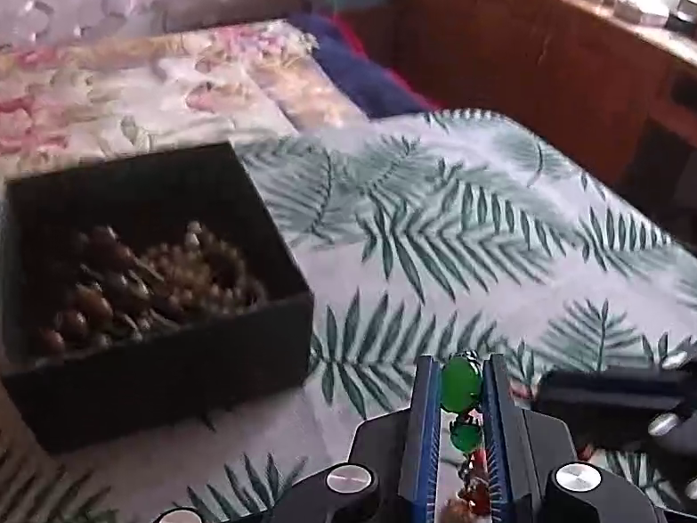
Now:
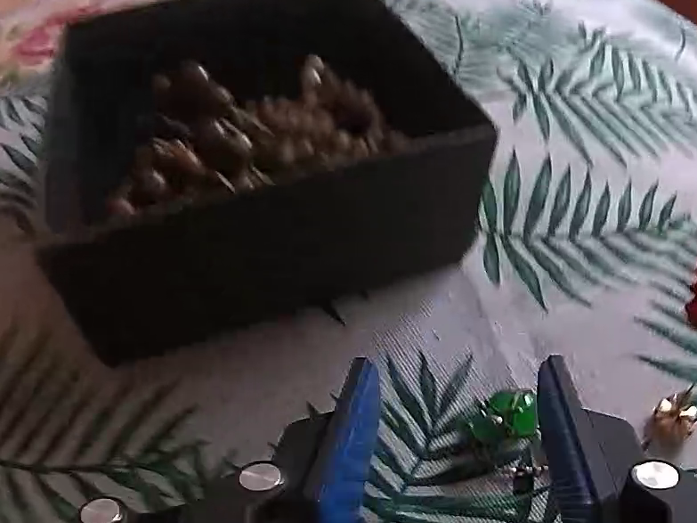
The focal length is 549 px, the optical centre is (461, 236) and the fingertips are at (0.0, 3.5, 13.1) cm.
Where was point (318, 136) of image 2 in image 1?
[197, 288]
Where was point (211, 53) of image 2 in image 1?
[119, 210]
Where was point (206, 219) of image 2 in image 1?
[114, 356]
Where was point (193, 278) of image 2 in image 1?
[106, 396]
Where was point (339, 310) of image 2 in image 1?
[211, 420]
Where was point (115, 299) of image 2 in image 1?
[53, 409]
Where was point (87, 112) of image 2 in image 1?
[26, 266]
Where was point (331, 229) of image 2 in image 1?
[198, 365]
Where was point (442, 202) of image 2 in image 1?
[280, 344]
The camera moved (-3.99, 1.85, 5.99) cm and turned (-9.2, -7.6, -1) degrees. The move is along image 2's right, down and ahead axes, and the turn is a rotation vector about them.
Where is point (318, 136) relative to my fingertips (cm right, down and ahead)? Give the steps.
Same point in image 1: (197, 288)
Lens distortion: too large to triangulate
Depth ≈ 18.5 cm
Right of the camera ≈ -5.0 cm
Down from the camera ≈ -3.5 cm
Offset = (right, down, depth) - fingertips = (-5.0, -3.5, 18.5) - (0.0, 3.5, 13.1) = (-5.0, -7.0, 5.4) cm
Between the fingers? no
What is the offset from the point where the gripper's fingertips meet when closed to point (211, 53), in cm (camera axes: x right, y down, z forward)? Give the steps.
Same point in image 1: (119, 210)
Lens distortion: too large to triangulate
Depth ≈ 20.3 cm
Right of the camera ≈ -10.5 cm
Down from the camera ≈ -7.6 cm
Offset = (right, down, depth) - fingertips = (-10.5, -7.6, 20.3) - (0.0, 3.5, 13.1) = (-10.5, -11.1, 7.2) cm
Between the fingers? no
